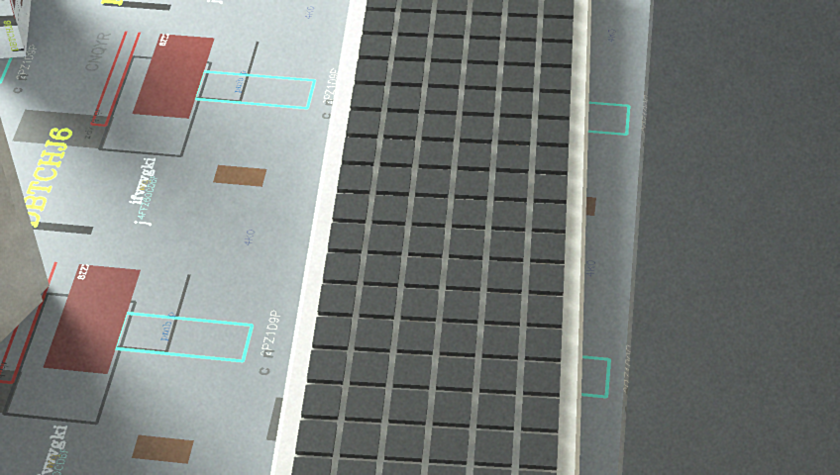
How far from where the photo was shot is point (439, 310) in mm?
766

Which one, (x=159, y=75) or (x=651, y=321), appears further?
(x=651, y=321)

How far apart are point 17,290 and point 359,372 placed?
165 millimetres

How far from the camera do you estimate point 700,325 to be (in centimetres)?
171.9

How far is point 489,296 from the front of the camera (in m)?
0.77

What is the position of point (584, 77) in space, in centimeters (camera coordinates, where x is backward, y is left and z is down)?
(-86.5, -8.5, -8.2)

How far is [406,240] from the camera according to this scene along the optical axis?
794mm

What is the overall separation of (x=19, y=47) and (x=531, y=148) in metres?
0.28

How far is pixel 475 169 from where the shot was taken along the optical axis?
0.82 meters

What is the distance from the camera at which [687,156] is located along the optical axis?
1875 millimetres

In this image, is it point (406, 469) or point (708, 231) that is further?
point (708, 231)

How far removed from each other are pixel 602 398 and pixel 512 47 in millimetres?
215

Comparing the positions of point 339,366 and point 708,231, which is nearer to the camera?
point 339,366

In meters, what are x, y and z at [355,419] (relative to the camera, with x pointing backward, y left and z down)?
(-0.725, 0.028, 0.078)

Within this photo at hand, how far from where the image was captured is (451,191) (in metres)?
0.81

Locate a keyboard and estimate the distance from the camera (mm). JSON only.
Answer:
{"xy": [447, 246], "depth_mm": 791}

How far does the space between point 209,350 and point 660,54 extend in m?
1.30

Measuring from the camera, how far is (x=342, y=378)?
738 millimetres
